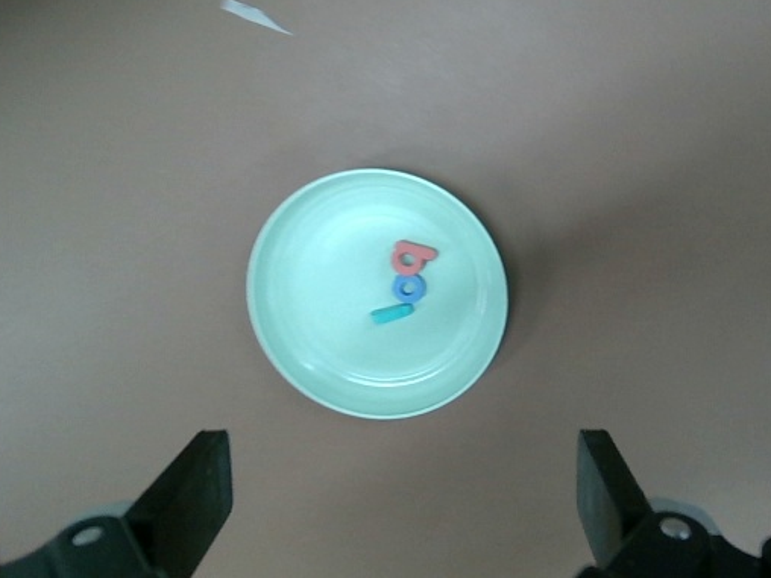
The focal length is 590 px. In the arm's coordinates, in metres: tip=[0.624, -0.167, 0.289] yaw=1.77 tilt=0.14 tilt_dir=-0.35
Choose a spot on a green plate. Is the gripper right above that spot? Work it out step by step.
Green plate: at (316, 307)
Where the gripper would land: (457, 225)
Gap right in the image ≈ -0.113 m
Gap up in the image ≈ -0.067 m
Image right, in the arm's axes = (cos(yaw), sin(yaw)) = (cos(1.77), sin(1.77)) = (-0.198, 0.980)
Image up, in the arm's axes = (-sin(yaw), cos(yaw)) = (-0.980, -0.198)
Move = gap right · image right + gap up · image up = -0.113 · (-0.198, 0.980) + (-0.067) · (-0.980, -0.198) = (0.088, -0.097) m
New position = tip + move = (0.624, -0.167) + (0.088, -0.097) = (0.712, -0.264) m
Distance to move = √(0.088² + (-0.097)²) = 0.131 m
Lined up (within 0.02 m)? 0.131 ≥ 0.02, so no
